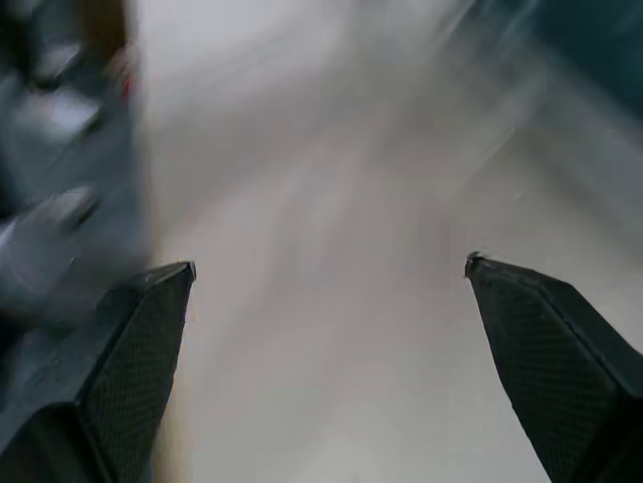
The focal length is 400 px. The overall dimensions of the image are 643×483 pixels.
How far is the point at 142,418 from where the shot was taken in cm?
7.1

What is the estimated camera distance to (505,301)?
3.33 inches

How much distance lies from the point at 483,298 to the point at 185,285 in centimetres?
7.3

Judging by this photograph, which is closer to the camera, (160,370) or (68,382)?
(68,382)

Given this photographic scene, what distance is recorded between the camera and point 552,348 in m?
0.07

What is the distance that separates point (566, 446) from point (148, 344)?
7.5 cm

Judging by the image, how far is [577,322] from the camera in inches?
2.59

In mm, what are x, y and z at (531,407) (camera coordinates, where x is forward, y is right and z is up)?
(74, 41, -31)

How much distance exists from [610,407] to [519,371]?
22 millimetres

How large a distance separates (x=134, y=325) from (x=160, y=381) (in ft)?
0.06

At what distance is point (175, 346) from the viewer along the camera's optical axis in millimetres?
89

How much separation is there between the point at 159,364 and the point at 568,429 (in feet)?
0.25

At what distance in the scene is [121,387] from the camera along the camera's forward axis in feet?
0.21

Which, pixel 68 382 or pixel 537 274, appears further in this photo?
pixel 537 274

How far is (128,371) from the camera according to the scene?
6.6cm

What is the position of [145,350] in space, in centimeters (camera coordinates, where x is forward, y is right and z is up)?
(7.3, -3.2, -2.0)

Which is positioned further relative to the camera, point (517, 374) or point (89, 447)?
point (517, 374)

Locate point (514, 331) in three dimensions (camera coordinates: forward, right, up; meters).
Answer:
(0.081, 0.041, -0.018)

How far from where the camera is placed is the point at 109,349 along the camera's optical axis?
0.06m

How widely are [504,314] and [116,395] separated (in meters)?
0.08

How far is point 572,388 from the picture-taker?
64mm
